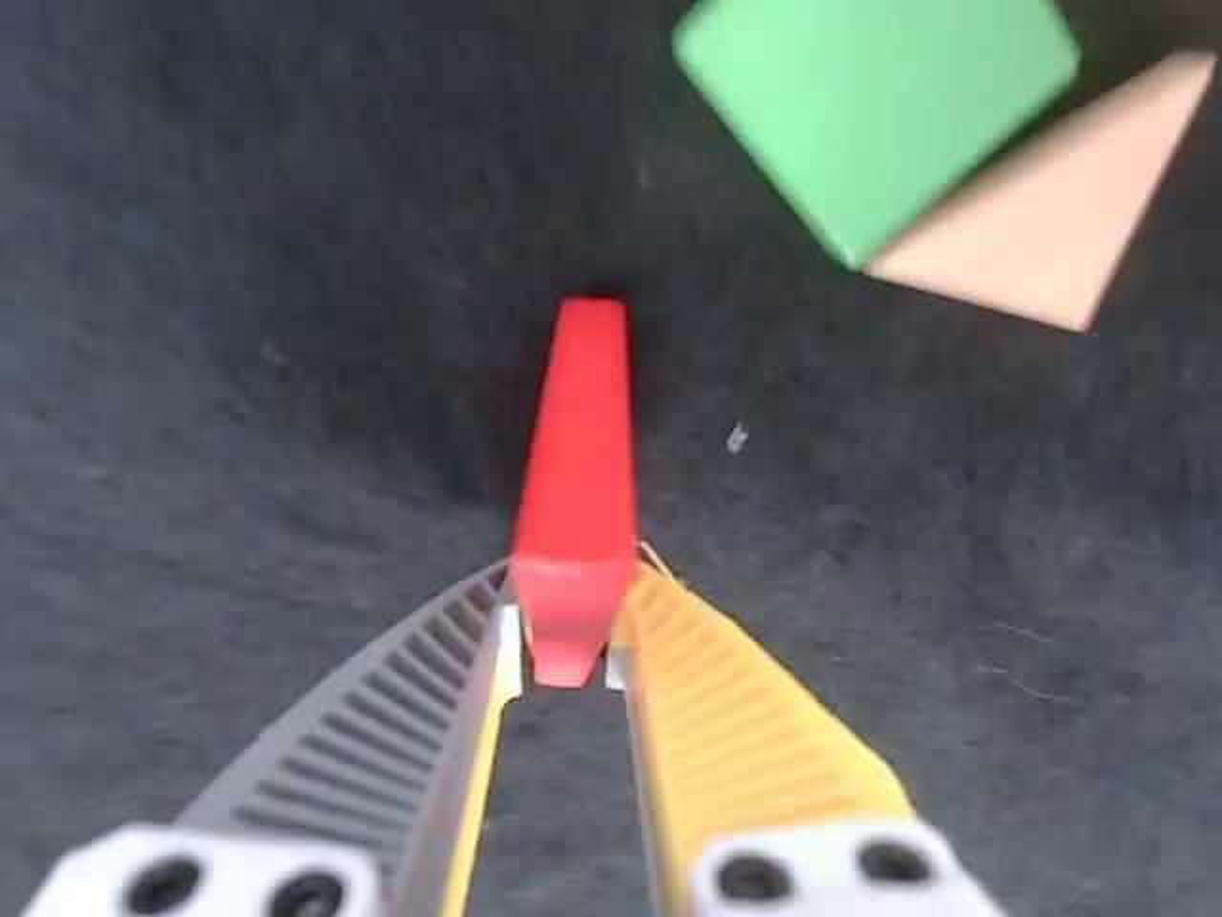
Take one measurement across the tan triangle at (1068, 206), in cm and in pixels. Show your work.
Actual size ~ 2.2 cm
Edge pixels: (1025, 144), (1115, 272)
Size in pixels = sqrt((1115 - 1025)**2 + (272 - 144)**2) = 156 px
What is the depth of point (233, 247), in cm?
10.8
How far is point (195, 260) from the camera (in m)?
0.108
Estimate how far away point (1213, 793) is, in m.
0.179
